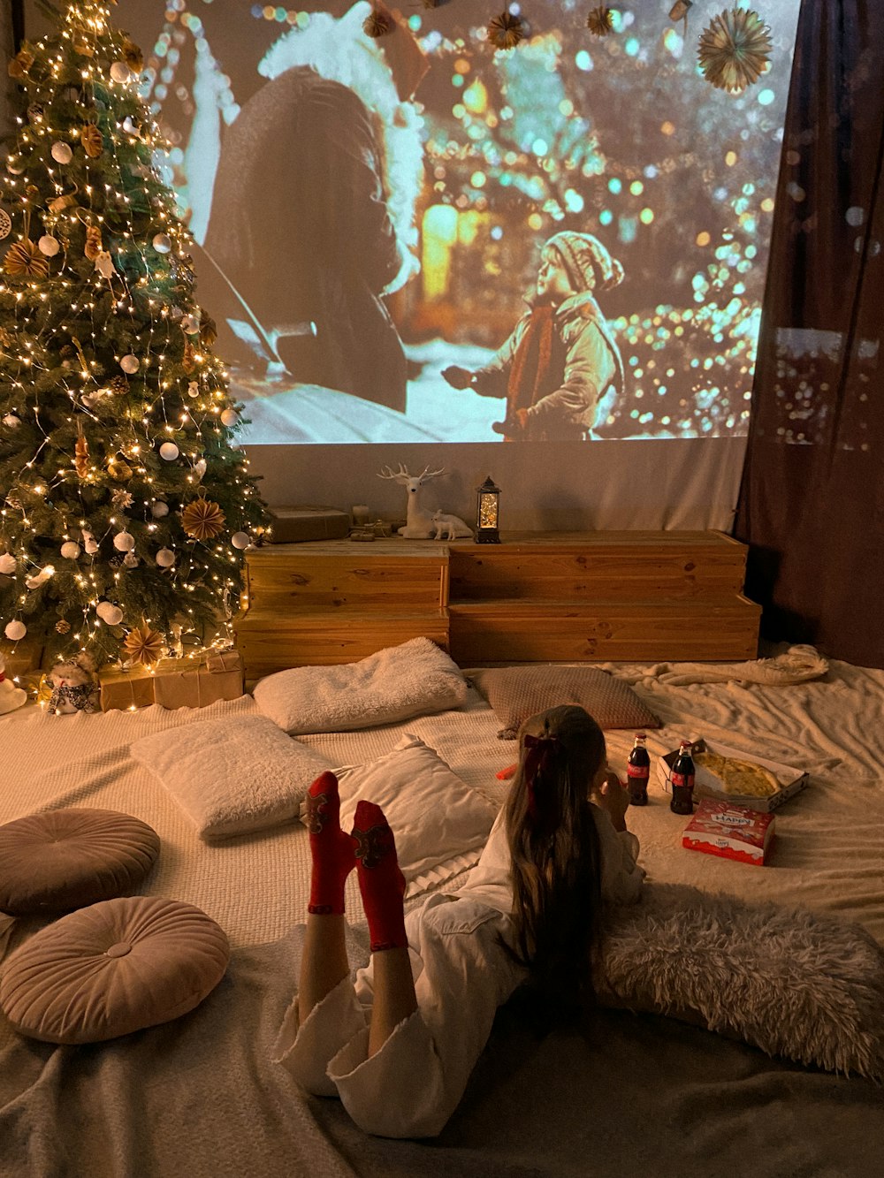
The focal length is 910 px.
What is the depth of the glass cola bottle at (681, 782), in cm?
235.5
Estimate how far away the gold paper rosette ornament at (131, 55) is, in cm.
290.2
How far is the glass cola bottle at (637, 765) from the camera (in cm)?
240.2
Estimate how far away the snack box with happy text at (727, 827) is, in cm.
216.0
